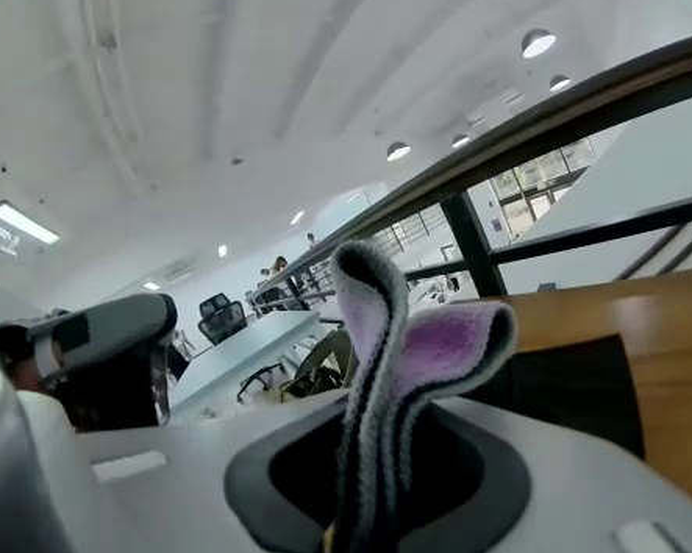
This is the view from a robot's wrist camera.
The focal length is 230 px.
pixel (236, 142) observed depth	13.5 feet
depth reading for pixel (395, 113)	15.4 feet
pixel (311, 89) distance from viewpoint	11.7 feet
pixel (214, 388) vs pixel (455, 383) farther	pixel (214, 388)
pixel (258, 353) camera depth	3.1 feet
